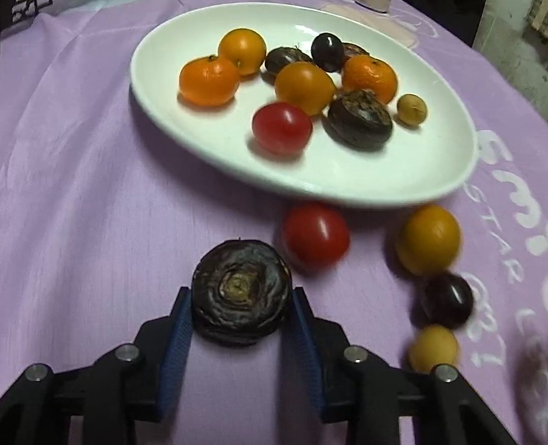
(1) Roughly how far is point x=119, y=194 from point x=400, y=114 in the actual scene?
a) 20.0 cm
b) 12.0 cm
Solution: a
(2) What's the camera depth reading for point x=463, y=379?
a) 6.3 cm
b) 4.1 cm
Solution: a
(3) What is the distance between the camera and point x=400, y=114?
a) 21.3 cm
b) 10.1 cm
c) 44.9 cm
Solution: a
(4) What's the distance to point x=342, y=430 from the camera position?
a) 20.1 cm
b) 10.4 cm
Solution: b
